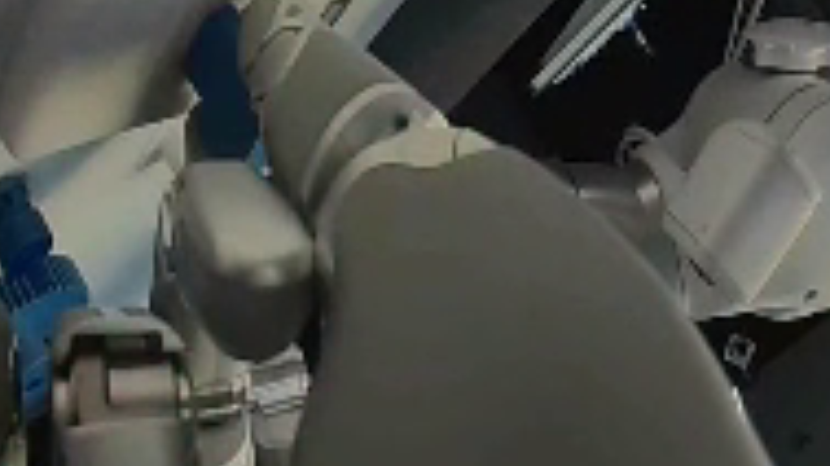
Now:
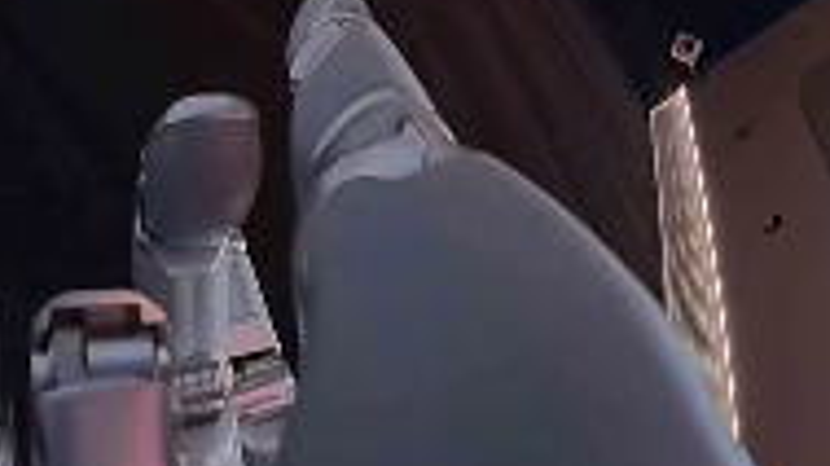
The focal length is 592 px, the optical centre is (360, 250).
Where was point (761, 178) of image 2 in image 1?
out of view
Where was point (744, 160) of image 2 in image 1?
out of view
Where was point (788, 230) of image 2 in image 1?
out of view
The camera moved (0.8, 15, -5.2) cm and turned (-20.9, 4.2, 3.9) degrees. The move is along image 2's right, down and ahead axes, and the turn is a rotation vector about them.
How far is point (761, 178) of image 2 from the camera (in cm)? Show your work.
In image 1: out of view, so can't triangulate
Depth ≈ 203.1 cm
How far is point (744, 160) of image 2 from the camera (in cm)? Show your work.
In image 1: out of view, so can't triangulate
Depth ≈ 215.3 cm
